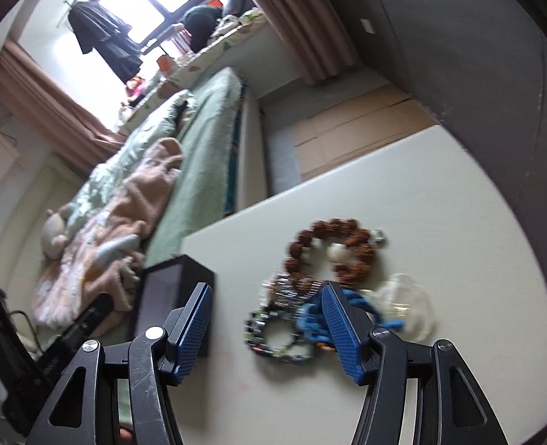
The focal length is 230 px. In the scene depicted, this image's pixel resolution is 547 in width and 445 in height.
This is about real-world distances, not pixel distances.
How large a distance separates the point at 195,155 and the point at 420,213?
575 mm

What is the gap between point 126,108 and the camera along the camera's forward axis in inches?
67.30

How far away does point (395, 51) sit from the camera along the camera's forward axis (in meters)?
0.748

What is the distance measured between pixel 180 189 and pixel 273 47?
1.344 metres

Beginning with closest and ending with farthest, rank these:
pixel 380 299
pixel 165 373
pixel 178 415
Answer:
pixel 165 373 → pixel 380 299 → pixel 178 415

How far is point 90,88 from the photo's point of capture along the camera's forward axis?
4.627 ft

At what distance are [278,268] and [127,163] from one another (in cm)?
86.0

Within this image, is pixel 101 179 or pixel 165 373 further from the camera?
pixel 101 179

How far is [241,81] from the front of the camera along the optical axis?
4.192 feet

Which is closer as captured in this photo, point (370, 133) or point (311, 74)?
point (370, 133)

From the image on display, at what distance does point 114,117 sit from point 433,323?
8.123 ft

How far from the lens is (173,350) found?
0.227 ft

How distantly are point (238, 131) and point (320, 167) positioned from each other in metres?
0.386

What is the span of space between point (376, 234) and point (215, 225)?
0.791ft

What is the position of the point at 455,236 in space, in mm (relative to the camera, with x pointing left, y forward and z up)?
(-165, 164, -11)

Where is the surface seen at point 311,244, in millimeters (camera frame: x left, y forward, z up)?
(-41, 248, -24)

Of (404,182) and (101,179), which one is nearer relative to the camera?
(404,182)

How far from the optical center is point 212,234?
35.0 cm

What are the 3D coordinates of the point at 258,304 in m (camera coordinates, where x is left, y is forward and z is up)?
(0.015, 0.242, -0.089)

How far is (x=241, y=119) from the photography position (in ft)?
3.335

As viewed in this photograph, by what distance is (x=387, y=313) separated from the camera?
6.17 inches

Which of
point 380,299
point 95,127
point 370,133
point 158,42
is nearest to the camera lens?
point 380,299

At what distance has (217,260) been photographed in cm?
31.3
